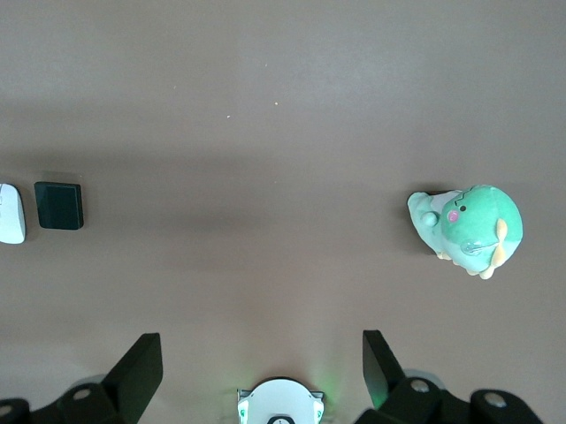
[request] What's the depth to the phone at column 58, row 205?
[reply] 59.8 cm
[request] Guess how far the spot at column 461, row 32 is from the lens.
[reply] 54.2 cm
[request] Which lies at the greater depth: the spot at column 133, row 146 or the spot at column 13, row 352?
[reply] the spot at column 13, row 352
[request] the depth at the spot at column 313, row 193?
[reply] 61.6 cm
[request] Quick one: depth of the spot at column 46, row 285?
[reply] 66.4 cm
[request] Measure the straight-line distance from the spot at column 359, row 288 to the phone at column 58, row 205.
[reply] 57.4 cm
